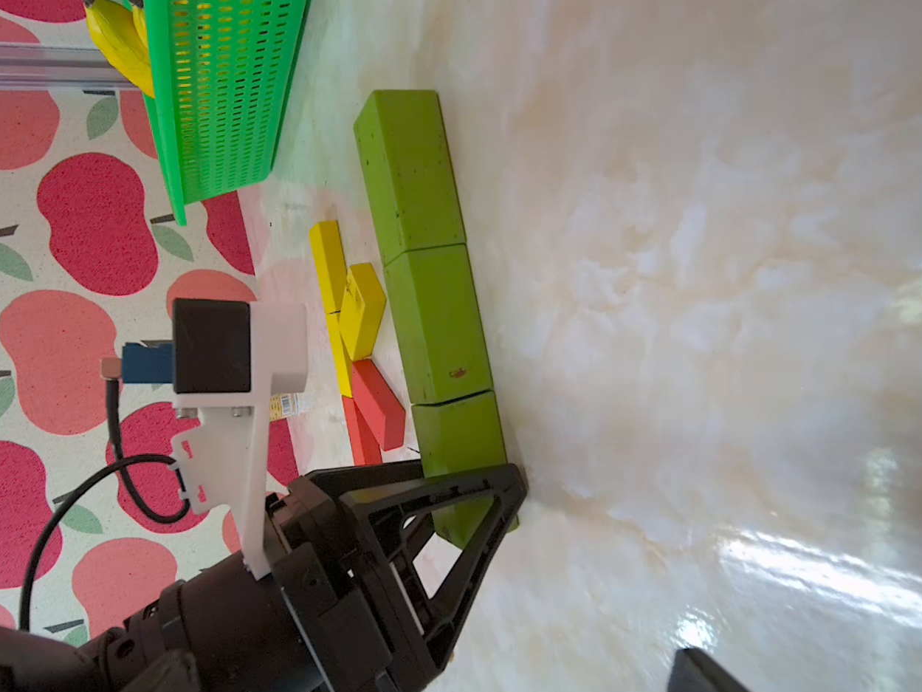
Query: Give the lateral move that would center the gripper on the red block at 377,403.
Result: left: 1.3 in
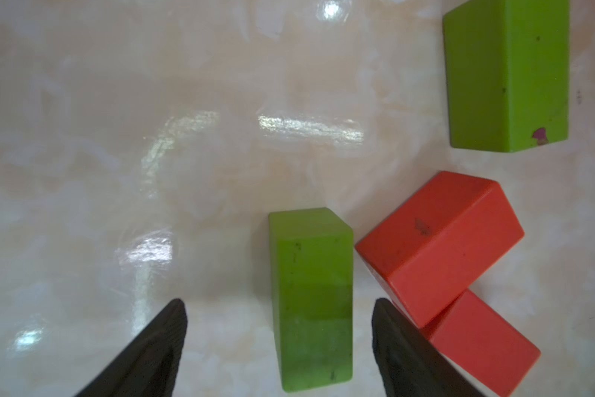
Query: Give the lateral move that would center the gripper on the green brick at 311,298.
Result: right: 0.4 in
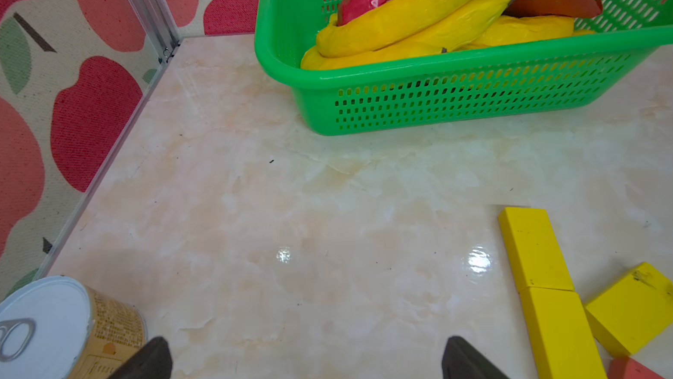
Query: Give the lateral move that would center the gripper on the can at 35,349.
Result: left: 6.2 in
